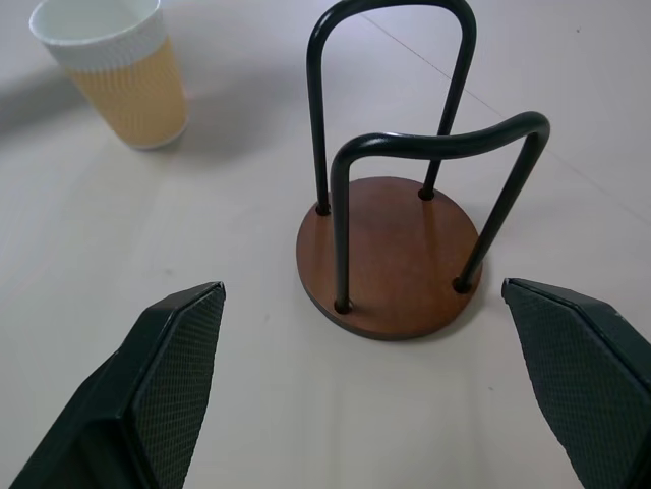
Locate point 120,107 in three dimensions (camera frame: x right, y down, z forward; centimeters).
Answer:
(-12.9, -8.8, 25.5)

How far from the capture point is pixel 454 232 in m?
0.235

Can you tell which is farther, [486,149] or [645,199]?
[645,199]

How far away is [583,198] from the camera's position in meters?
0.256

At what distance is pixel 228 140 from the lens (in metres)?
0.296

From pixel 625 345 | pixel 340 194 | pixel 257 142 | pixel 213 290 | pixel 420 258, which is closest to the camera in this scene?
pixel 625 345

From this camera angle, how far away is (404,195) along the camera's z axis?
0.822 feet

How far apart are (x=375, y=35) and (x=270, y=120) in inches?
5.76

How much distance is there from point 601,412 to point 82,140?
0.343 metres

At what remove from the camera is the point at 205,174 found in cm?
27.7

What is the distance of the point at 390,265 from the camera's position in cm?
22.3

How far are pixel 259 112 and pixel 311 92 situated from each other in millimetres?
152

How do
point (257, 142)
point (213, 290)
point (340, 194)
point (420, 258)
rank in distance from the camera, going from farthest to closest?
point (257, 142)
point (420, 258)
point (340, 194)
point (213, 290)

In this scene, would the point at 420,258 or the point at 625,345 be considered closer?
the point at 625,345

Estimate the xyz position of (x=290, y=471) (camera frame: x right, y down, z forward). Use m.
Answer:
(-0.013, 0.099, 0.174)

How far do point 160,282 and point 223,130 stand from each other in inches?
5.13

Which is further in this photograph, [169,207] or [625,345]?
[169,207]

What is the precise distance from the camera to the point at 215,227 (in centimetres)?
25.0

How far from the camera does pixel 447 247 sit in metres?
0.229

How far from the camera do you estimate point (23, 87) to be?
0.333 metres

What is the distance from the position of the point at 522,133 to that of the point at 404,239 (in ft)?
0.393

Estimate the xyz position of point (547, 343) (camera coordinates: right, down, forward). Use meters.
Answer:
(0.048, 0.021, 0.083)
